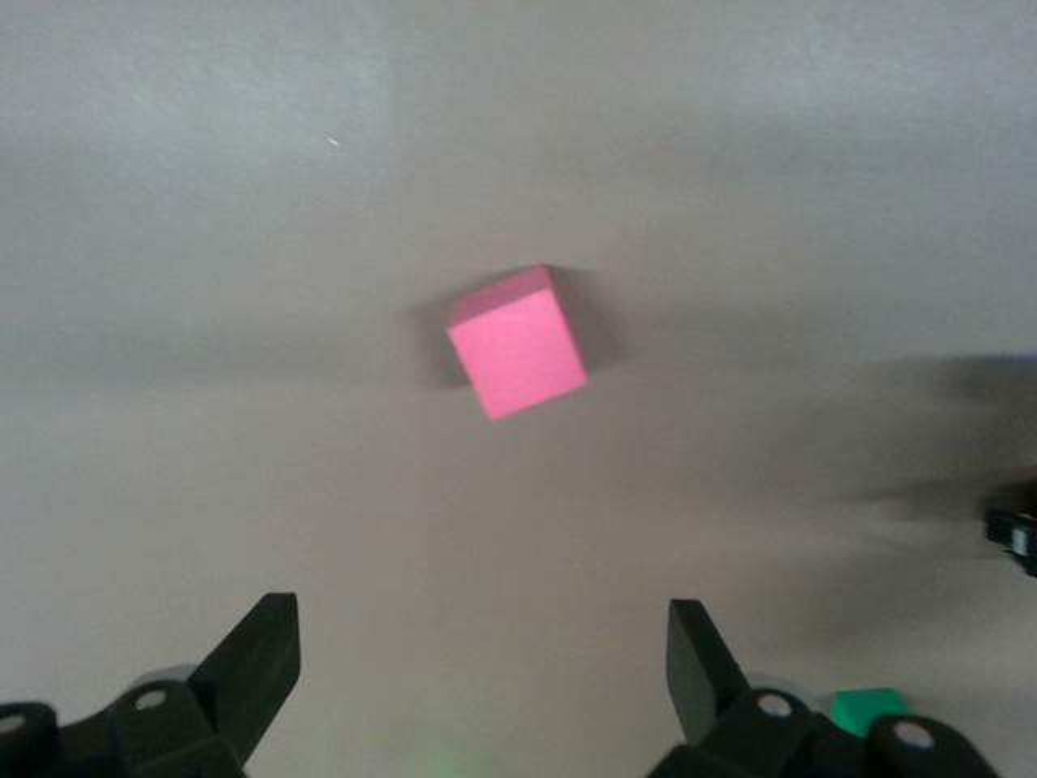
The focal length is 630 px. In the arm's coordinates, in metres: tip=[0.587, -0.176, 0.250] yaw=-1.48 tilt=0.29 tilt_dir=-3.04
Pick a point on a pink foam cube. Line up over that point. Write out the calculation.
Pink foam cube: pixel (519, 342)
Spot straight below the gripper: (502, 377)
Error right in the picture ≈ 0.010 m
Error up in the picture ≈ 0.019 m
Picture right, in the arm's axes = (cos(yaw), sin(yaw)) = (cos(-1.48), sin(-1.48)) = (0.091, -0.996)
Picture up, in the arm's axes = (-sin(yaw), cos(yaw)) = (0.996, 0.091)
Move = error right × picture right + error up × picture up = 0.010 × (0.091, -0.996) + 0.019 × (0.996, 0.091) = (0.020, -0.008) m
New position = tip + move = (0.587, -0.176) + (0.020, -0.008) = (0.607, -0.184) m
Length of the move = √(0.020² + (-0.008)²) = 0.022 m
Lined up before the move (within 0.02 m)? 0.022 ≥ 0.02, so no
